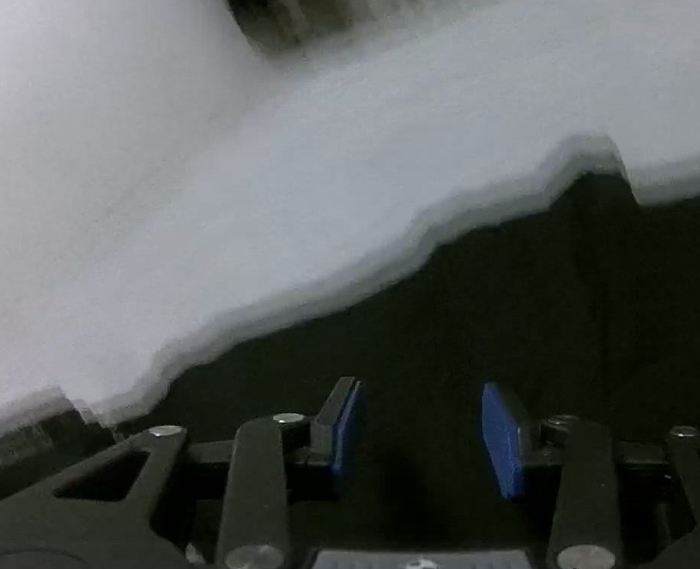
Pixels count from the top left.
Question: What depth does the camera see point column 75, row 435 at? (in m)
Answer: It's 0.209 metres away.

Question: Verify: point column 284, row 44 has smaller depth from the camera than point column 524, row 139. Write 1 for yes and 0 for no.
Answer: 0

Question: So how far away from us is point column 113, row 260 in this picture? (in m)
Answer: Point column 113, row 260 sits about 0.808 metres away.

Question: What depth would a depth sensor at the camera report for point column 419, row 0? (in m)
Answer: Somewhere near 2.191 metres.

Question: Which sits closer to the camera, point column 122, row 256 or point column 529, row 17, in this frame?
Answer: That would be point column 529, row 17.

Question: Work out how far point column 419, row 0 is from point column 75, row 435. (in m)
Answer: It comes to 2.393 metres.

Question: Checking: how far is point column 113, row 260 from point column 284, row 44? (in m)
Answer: Somewhere around 2.091 metres.

